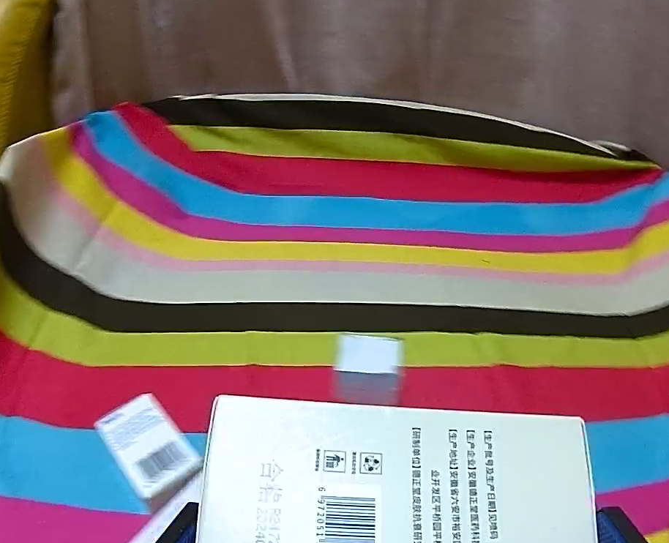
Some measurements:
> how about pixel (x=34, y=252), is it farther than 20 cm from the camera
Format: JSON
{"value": true}
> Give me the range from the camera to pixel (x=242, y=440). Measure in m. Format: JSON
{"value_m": 0.096}
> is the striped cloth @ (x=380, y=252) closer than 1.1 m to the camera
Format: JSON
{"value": true}
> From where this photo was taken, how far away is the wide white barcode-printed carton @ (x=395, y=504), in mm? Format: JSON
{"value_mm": 87}
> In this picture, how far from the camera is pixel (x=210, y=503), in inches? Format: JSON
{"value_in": 3.4}
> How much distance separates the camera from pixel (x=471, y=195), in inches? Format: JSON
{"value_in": 24.4}
